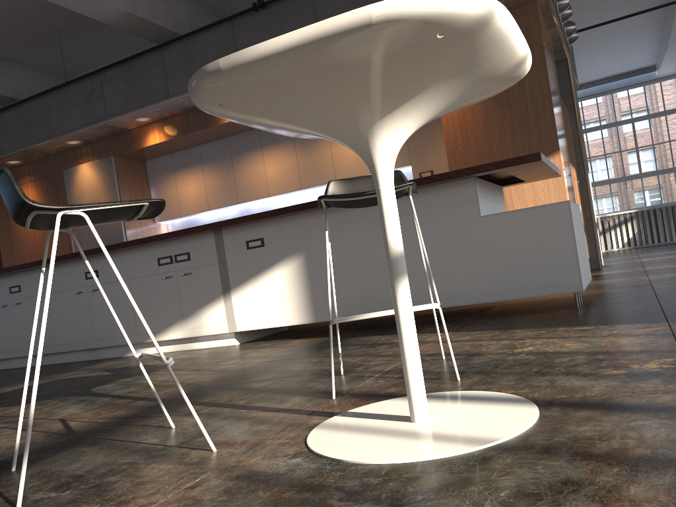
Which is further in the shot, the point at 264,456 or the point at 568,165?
the point at 568,165

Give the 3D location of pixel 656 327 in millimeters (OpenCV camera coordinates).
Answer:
(1252, 262, 2492)

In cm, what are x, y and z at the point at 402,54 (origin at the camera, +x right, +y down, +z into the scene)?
(8, -45, 125)

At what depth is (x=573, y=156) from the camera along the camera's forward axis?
7112mm

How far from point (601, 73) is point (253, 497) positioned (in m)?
13.9

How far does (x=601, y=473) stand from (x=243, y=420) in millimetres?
1203

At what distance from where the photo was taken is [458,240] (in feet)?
12.4

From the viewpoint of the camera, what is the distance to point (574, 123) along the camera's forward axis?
24.6 ft

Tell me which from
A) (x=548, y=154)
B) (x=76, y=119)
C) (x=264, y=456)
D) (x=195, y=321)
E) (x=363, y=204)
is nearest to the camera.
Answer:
(x=264, y=456)

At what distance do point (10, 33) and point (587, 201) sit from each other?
7.49 metres

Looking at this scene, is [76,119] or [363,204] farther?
[76,119]

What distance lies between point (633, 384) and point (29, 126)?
8.27m

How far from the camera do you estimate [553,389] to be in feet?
5.63

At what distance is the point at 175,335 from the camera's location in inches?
189

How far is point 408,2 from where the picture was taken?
1.13 metres

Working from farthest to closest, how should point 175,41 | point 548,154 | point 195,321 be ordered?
point 175,41
point 548,154
point 195,321

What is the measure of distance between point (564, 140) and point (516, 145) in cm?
80

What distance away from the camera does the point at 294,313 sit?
4.32 m

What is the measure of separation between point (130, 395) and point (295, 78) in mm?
2117

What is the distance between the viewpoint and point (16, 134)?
308 inches

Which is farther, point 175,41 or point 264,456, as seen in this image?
point 175,41

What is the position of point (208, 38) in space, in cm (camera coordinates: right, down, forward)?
(-170, -252, 646)

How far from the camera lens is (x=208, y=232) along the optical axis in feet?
15.1
